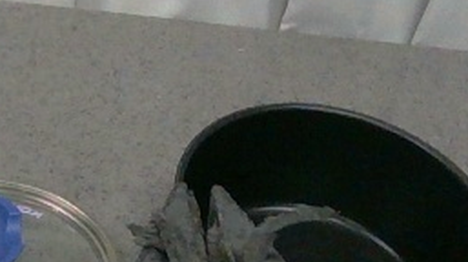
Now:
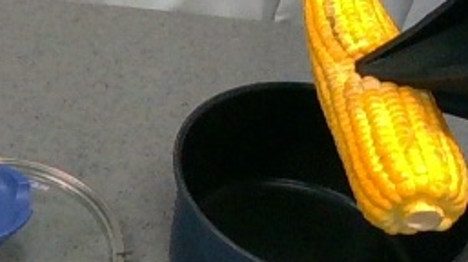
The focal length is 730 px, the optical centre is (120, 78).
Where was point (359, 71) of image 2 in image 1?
moved
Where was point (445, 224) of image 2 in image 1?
moved
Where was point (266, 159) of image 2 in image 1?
[273, 183]
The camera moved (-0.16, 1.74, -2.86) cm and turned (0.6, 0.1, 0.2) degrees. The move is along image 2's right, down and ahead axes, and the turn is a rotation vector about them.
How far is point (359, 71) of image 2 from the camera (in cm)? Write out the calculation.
Match in image 1: it moved, so can't triangulate
Depth ≈ 33.9 cm
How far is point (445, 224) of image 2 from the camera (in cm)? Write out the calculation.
Match in image 1: it moved, so can't triangulate
Depth ≈ 31.0 cm
